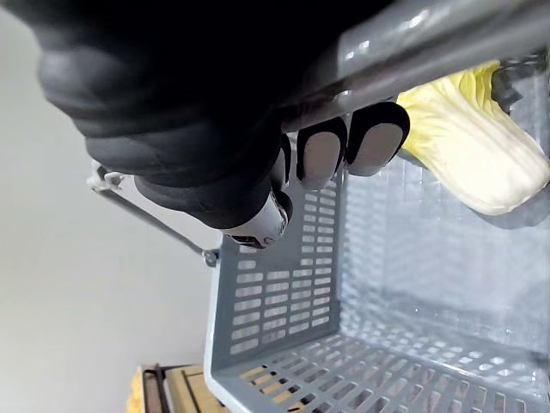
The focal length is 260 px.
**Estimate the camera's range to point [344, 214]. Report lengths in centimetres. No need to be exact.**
33 centimetres

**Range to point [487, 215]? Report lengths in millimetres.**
225 millimetres

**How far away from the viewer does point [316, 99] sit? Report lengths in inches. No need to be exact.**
3 inches

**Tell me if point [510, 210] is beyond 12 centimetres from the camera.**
yes

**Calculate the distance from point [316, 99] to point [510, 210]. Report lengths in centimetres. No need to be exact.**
22 centimetres

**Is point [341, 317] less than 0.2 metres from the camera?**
no

